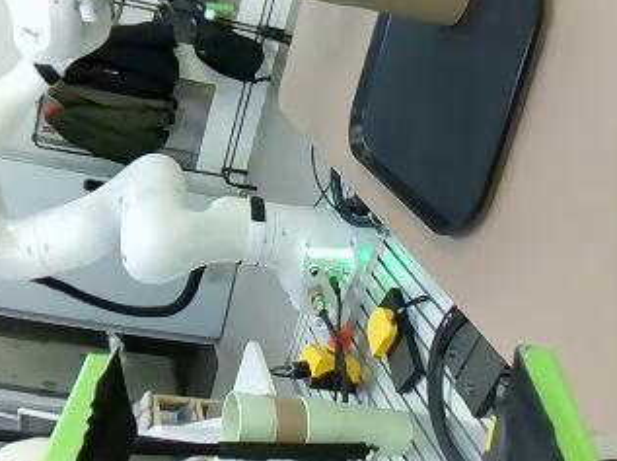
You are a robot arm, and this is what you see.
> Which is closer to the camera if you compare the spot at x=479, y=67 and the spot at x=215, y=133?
spot at x=479, y=67
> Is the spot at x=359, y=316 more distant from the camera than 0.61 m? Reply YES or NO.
YES.
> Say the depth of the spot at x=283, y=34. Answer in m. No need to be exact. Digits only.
4.4
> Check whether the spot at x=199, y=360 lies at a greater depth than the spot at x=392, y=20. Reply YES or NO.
YES.
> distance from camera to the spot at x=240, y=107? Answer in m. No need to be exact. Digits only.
4.6
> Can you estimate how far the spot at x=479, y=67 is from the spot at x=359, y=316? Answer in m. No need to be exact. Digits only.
0.6
